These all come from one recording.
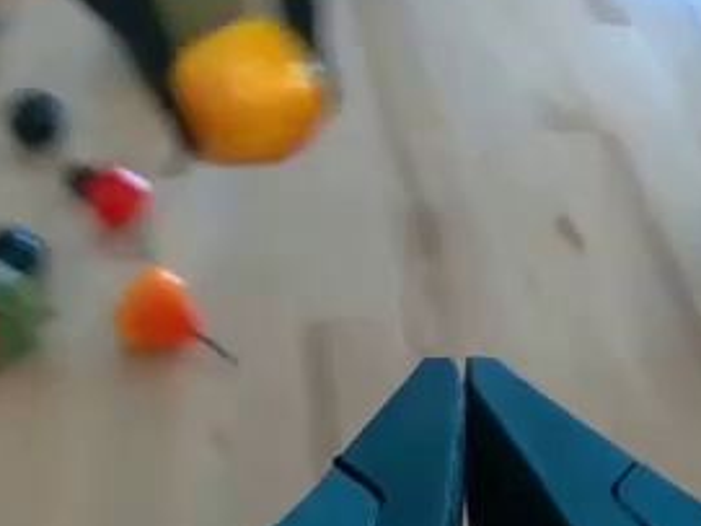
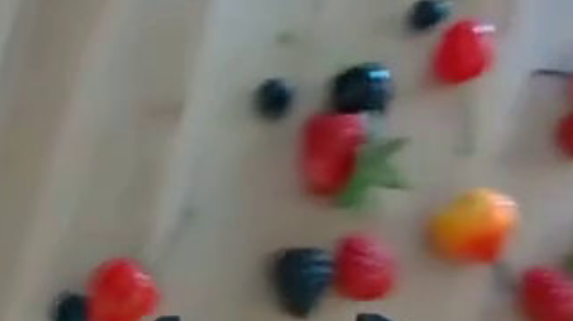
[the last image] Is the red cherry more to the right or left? Right
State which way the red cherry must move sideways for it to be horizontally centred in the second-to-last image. Right
